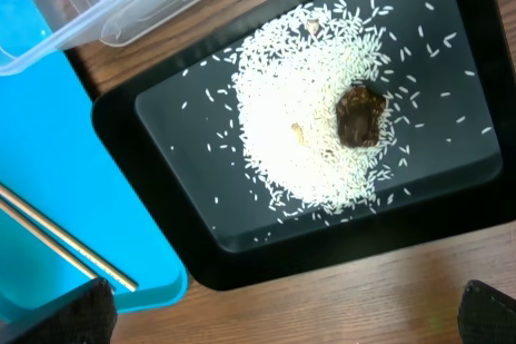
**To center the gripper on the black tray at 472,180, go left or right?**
Right, no doubt.

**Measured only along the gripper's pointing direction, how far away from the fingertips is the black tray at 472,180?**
About 16.7 centimetres, forward only.

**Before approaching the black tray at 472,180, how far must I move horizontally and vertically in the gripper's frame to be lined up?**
It's 13.7 centimetres to the right and 4.9 centimetres down in the gripper's frame.

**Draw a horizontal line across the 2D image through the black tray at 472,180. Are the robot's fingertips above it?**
No.

